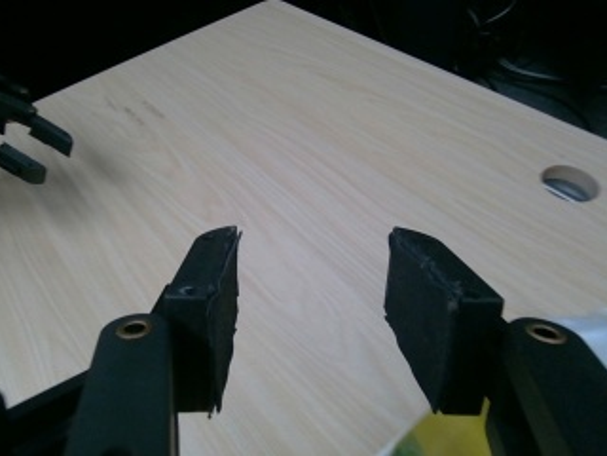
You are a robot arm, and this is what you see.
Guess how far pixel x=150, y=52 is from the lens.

23.9 inches

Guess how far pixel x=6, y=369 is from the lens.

12.0 inches

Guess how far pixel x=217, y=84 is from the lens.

21.3 inches

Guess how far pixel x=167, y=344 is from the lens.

2.4 inches

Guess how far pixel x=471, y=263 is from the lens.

14.0 inches

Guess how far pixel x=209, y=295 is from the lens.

2.7 inches

